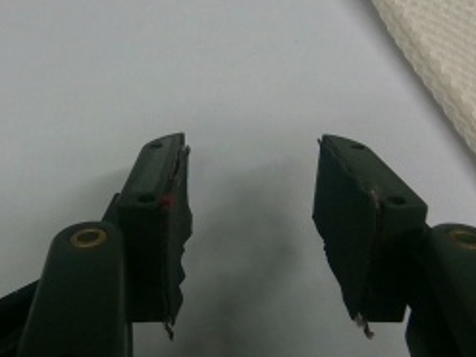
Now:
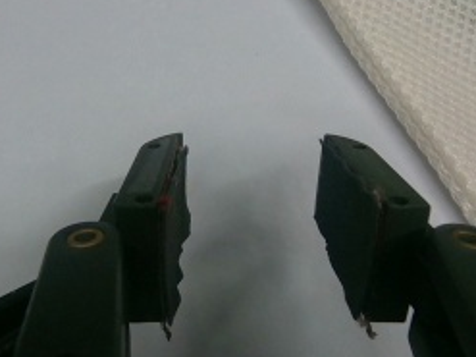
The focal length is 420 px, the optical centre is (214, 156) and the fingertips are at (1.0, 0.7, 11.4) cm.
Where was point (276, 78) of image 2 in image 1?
[315, 67]
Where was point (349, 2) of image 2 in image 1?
out of view
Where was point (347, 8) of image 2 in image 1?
out of view
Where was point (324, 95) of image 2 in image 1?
[366, 86]
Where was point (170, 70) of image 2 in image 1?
[201, 56]
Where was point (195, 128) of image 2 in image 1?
[225, 116]
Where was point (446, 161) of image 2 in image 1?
out of view
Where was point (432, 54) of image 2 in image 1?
out of view
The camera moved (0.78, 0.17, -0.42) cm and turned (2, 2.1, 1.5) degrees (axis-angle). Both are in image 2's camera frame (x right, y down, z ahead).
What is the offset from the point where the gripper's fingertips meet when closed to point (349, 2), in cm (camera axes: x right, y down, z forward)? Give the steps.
Same point in image 1: out of view, so can't triangulate
Depth by eye ≈ 16.8 cm
Right of the camera = (x − centre x) × depth / focal length = (349 − 214) × 16.8 / 420 = 5.4 cm
Down from the camera = (y − centre y) × depth / focal length = (2 − 156) × 16.8 / 420 = -6.2 cm
From the fingertips = (right, down, depth) − fingertips = (5.4, -6.2, 16.8) − (1.0, 0.7, 11.4) = (4.4, -6.9, 5.4) cm
If I closed now, would that point be between the fingertips? no
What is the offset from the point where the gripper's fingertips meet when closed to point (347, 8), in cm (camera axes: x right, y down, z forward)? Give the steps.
Same point in image 1: out of view, so can't triangulate
Depth by eye ≈ 16.6 cm
Right of the camera = (x − centre x) × depth / focal length = (347 − 214) × 16.6 / 420 = 5.3 cm
Down from the camera = (y − centre y) × depth / focal length = (8 − 156) × 16.6 / 420 = -5.8 cm
From the fingertips = (right, down, depth) − fingertips = (5.3, -5.8, 16.6) − (1.0, 0.7, 11.4) = (4.3, -6.5, 5.2) cm
If I closed now, would that point be between the fingertips? no
